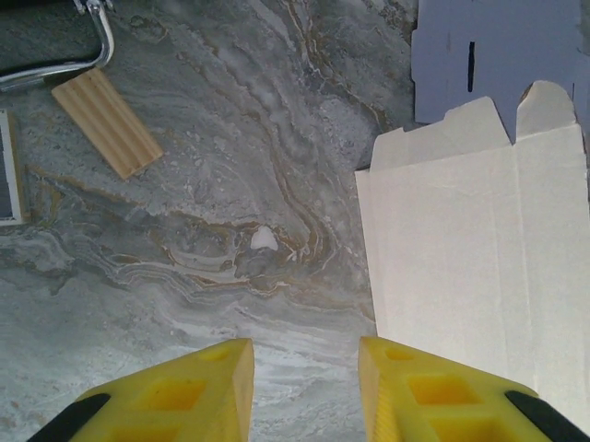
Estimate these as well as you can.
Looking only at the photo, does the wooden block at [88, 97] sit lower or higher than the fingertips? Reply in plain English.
The wooden block at [88, 97] is higher in the photo.
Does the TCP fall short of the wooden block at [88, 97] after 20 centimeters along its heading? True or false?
false
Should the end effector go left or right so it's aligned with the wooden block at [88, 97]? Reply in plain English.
Horizontally, the wooden block at [88, 97] is offset from the gripper to the left.
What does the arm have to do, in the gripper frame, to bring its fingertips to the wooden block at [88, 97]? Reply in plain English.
Using the gripper's own axes, the move from the fingertips to the wooden block at [88, 97] is 12.3 centimeters to the left, 4.8 centimeters up and 14.5 centimeters forward.
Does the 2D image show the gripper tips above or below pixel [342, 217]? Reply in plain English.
The gripper tips appear below pixel [342, 217] in the 2D image.
